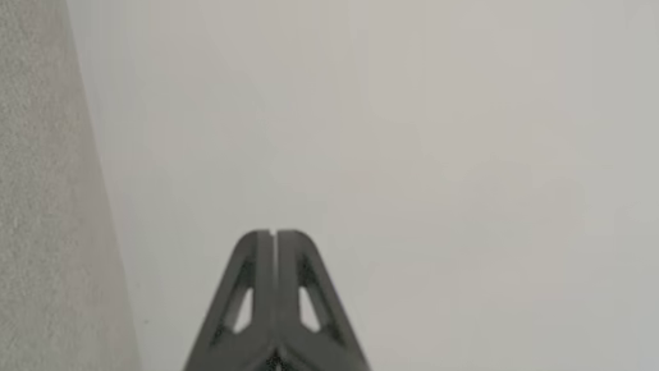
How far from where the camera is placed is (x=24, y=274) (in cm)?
30.3

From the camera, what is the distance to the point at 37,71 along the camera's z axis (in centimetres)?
32.0

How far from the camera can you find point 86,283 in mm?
399

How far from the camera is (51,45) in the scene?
13.51 inches

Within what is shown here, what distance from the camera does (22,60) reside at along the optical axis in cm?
29.9
